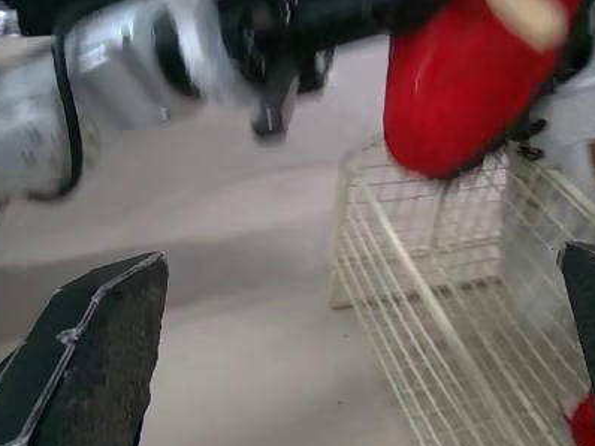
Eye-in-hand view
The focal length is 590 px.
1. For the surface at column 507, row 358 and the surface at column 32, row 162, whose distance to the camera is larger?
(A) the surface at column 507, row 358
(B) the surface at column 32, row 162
(A) the surface at column 507, row 358
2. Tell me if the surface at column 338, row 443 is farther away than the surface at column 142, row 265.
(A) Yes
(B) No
(A) Yes
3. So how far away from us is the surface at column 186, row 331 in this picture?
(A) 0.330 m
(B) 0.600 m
(A) 0.330 m
